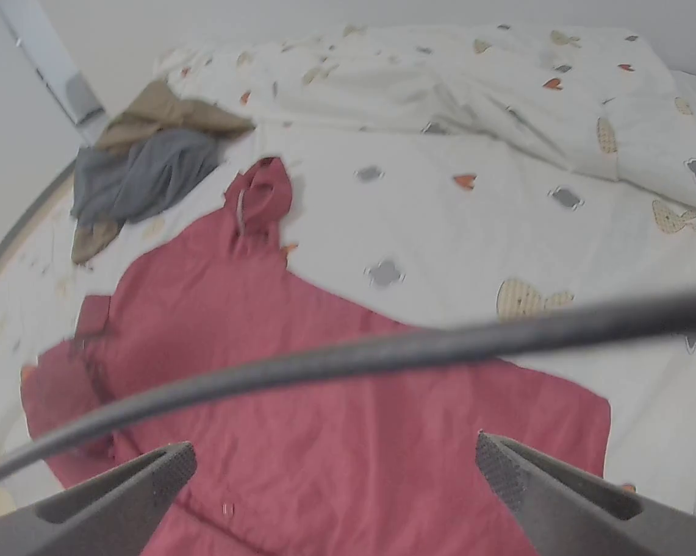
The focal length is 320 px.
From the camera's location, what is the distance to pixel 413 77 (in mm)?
491

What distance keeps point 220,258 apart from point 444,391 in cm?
33.2

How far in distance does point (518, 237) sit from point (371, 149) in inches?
11.50

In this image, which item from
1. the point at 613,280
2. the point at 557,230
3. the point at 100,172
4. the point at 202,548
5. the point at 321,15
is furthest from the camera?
the point at 321,15

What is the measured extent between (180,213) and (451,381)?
1.716ft

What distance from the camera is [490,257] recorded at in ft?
1.10

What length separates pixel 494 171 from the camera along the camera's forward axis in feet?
1.38

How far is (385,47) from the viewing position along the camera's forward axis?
2.294 feet

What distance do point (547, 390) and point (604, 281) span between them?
149 millimetres

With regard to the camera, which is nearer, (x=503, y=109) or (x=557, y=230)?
(x=557, y=230)

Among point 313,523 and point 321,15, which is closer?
point 313,523

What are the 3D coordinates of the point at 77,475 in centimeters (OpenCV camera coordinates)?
(-30.6, 22.1, 24.6)

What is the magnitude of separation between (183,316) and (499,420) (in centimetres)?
37.3

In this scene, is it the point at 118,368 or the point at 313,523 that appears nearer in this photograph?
the point at 313,523

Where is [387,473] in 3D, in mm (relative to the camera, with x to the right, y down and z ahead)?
(32, 155, 225)

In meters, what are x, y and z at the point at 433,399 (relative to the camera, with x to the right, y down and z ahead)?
(0.074, 0.104, 0.256)

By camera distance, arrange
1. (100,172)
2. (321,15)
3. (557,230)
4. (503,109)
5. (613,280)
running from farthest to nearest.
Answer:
(321,15)
(100,172)
(503,109)
(557,230)
(613,280)

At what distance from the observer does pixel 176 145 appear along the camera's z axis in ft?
1.76

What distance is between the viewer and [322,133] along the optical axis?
1.956ft

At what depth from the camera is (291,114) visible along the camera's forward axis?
666mm

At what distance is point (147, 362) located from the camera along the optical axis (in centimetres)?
34.5

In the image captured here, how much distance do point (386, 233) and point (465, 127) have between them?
0.859ft

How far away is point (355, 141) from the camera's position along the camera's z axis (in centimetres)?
54.9
